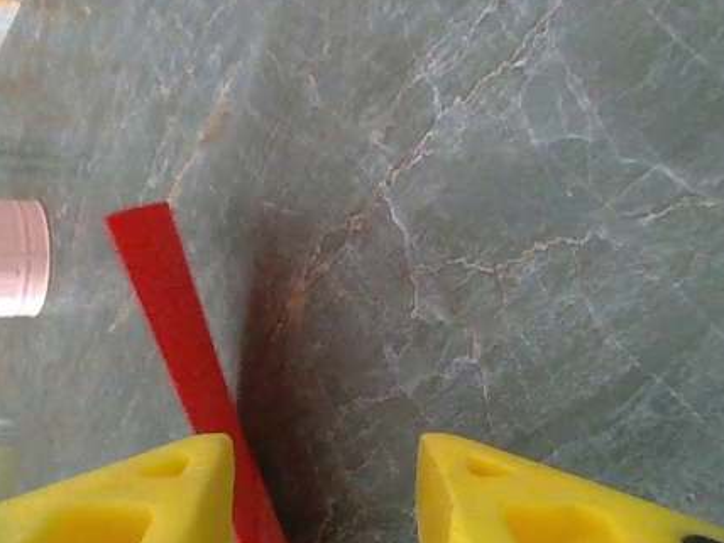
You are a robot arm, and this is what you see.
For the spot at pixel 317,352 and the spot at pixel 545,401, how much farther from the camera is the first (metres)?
0.068 m

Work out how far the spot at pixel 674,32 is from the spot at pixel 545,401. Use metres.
0.093 m

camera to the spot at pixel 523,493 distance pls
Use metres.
0.075 m

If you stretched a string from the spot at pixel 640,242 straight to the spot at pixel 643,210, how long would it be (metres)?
0.007 m

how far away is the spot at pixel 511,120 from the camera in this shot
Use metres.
0.178 m

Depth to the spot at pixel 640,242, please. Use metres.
0.154 m

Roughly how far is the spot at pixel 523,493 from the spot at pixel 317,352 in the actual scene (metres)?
0.171 m

